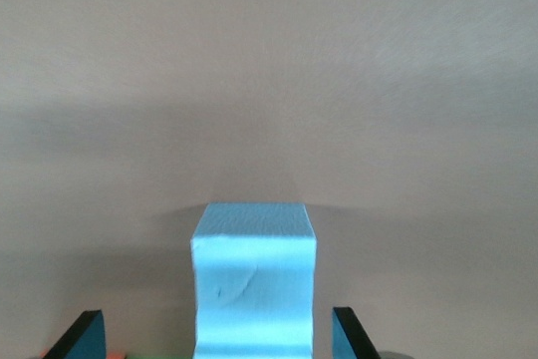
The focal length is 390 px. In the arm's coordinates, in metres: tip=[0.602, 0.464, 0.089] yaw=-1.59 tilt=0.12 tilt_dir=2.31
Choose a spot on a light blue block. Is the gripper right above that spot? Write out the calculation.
Light blue block: at (254, 308)
Spot straight below the gripper: (226, 288)
Gap right in the image ~ 0.014 m
Gap up in the image ~ -0.011 m
Image right, in the arm's axes = (cos(yaw), sin(yaw)) = (cos(-1.59), sin(-1.59)) = (-0.019, -1.000)
Image up, in the arm's axes = (-sin(yaw), cos(yaw)) = (1.000, -0.019)
Move = gap right * image right + gap up * image up = 0.014 * (-0.019, -1.000) + (-0.011) * (1.000, -0.019) = (-0.011, -0.014) m
New position = tip + move = (0.602, 0.464) + (-0.011, -0.014) = (0.591, 0.450) m
Distance to move = sqrt((-0.011)**2 + (-0.014)**2) = 0.018 m
Lined up (within 0.02 m)? 0.018 < 0.02, so yes
